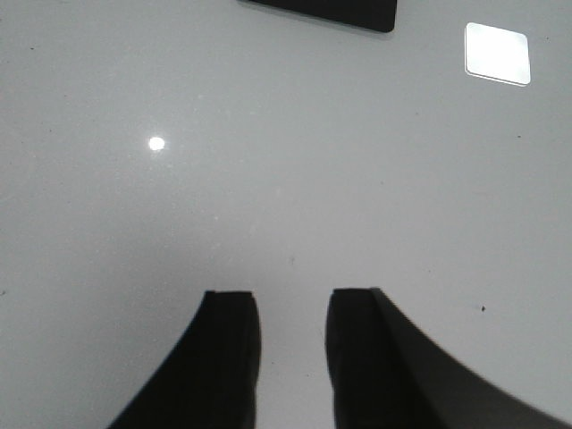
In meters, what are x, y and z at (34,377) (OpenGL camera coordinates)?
(-0.159, -0.110, -0.283)

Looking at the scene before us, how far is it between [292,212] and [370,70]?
0.563 ft

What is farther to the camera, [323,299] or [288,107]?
[288,107]

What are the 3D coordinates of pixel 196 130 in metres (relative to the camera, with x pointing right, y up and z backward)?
(-0.074, 0.063, -0.374)

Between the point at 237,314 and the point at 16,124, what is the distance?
34.2 centimetres

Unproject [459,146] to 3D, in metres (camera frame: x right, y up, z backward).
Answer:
(0.159, 0.052, -0.399)

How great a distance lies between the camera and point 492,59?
0.45 meters

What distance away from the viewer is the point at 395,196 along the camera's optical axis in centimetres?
37.0

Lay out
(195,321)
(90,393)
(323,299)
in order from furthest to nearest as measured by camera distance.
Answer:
(323,299) → (90,393) → (195,321)

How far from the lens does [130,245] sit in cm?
32.5

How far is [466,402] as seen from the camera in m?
0.07

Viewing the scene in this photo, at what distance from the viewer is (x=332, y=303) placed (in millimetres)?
104

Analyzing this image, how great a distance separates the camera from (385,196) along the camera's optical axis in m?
0.37

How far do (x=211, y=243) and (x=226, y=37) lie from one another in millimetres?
208

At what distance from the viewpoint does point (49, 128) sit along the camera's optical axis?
358 millimetres

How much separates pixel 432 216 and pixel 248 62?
216mm

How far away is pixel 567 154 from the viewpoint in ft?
1.35

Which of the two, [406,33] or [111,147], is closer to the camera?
[111,147]

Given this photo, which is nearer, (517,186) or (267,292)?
(267,292)

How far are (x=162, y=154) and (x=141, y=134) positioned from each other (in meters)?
0.03

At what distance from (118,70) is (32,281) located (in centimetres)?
19.3

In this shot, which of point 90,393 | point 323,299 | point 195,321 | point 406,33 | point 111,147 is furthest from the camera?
point 406,33

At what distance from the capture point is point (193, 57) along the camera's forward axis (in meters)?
0.41
